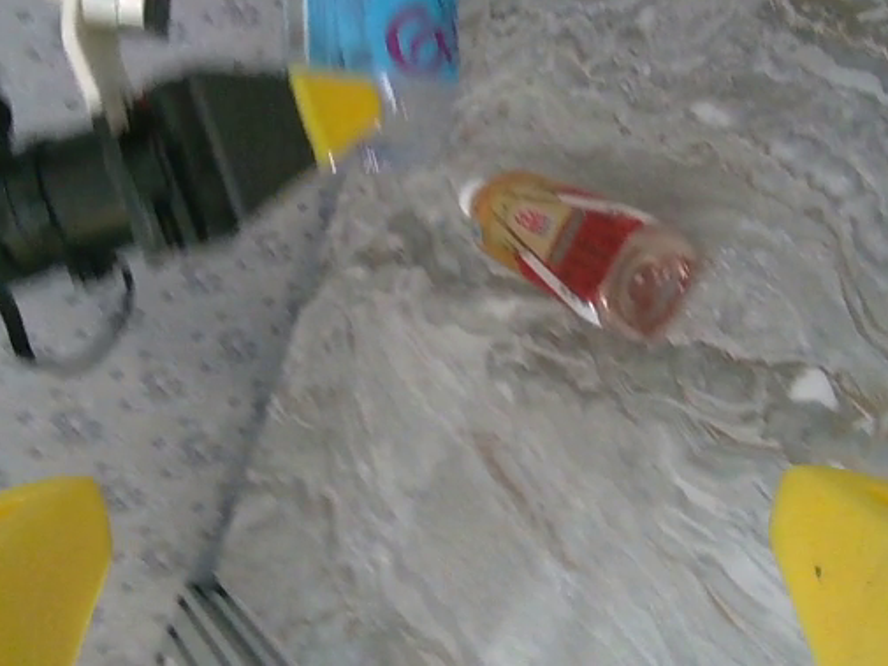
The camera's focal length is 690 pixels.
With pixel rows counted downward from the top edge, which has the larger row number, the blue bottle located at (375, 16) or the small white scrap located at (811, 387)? The small white scrap.
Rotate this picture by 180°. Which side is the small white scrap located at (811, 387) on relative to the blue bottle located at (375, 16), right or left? Left.
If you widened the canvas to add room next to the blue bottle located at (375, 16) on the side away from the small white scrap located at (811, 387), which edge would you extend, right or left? Left.
